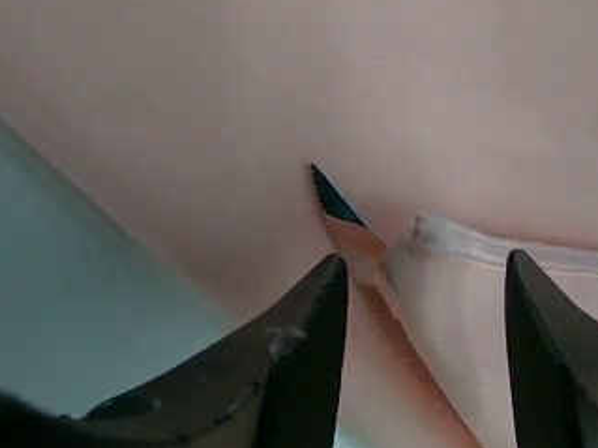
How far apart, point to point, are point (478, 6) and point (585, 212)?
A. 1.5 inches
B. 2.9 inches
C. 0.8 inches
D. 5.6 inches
B
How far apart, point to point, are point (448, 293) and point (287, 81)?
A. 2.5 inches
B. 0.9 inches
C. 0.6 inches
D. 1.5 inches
A
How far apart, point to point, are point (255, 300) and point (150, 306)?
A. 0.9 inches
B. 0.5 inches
A
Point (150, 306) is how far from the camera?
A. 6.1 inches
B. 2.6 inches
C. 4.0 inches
A
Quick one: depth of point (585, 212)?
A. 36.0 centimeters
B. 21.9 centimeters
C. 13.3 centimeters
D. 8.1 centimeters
B
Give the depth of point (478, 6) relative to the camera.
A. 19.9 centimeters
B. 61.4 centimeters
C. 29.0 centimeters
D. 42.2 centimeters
A
